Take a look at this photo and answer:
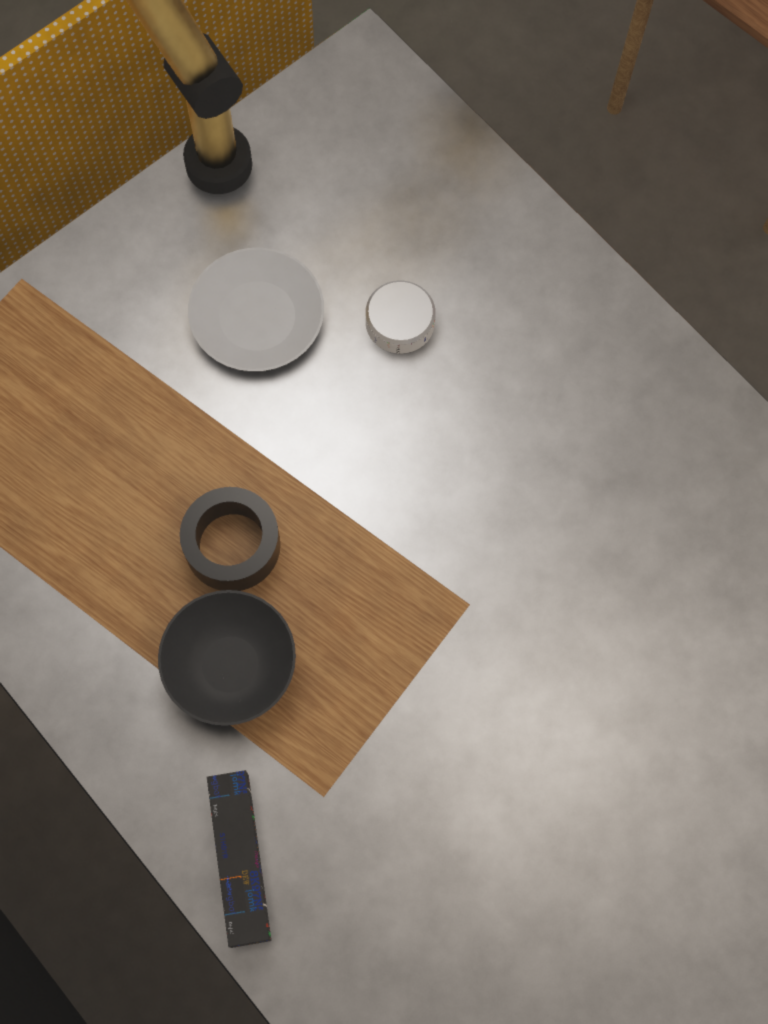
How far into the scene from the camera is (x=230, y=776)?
1.551 m

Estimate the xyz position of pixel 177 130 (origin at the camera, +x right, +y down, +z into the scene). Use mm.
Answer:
(-300, -554, 2088)

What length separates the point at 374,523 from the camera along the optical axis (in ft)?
5.527

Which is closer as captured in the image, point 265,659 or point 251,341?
point 265,659

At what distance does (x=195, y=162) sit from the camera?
5.875 ft

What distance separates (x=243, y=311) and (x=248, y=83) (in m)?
0.530

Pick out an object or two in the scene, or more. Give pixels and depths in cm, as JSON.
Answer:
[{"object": "plate", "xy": [256, 309], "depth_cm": 176.4}, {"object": "can", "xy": [400, 317], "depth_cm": 172.9}]

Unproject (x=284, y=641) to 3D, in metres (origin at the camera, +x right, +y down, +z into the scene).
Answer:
(-0.111, 0.145, 1.608)

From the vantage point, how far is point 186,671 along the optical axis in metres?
1.616

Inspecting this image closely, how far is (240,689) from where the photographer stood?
5.305ft

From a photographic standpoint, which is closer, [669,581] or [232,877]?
[232,877]

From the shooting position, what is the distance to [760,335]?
261.8 centimetres

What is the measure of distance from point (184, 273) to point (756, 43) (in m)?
1.548

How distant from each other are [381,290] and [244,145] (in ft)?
0.864

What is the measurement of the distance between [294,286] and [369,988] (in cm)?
82.5

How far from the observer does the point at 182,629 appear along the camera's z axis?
63.58 inches

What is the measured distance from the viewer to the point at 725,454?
5.633ft

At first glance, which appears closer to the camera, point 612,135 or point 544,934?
point 544,934
